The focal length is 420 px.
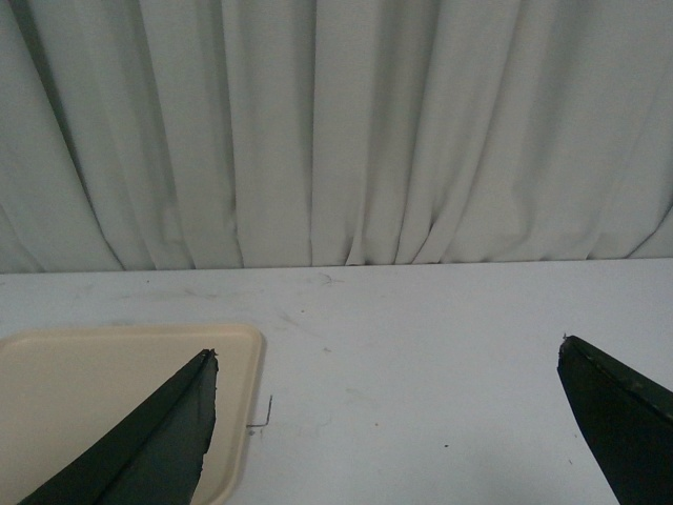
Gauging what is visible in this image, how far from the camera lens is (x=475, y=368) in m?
0.457

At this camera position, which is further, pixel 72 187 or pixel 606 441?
pixel 72 187

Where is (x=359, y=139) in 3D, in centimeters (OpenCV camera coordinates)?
(2.6, -13.9, 49.4)

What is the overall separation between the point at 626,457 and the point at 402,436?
331 millimetres

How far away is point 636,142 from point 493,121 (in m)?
0.192

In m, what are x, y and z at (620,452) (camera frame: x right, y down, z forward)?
(0.055, 0.038, 0.080)

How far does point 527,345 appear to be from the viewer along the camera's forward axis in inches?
19.22

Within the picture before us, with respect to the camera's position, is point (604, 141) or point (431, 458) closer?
point (431, 458)

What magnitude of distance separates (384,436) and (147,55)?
1.516ft

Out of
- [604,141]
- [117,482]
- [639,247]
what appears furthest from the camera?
[639,247]

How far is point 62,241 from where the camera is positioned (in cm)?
57.9

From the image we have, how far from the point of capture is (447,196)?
1.813 feet

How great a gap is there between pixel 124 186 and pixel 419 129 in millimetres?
378

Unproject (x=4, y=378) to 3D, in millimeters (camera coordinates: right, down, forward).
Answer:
(-357, 130, 446)

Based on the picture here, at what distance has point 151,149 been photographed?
0.503m

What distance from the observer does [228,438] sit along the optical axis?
1.246ft

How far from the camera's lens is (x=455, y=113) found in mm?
483

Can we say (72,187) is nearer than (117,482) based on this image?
No

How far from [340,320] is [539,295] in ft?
0.918

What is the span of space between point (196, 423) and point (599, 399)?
0.271 feet

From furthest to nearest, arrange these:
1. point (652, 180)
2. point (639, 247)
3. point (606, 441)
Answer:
point (639, 247)
point (652, 180)
point (606, 441)

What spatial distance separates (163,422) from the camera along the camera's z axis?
74 millimetres

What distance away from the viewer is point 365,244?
1.999 feet
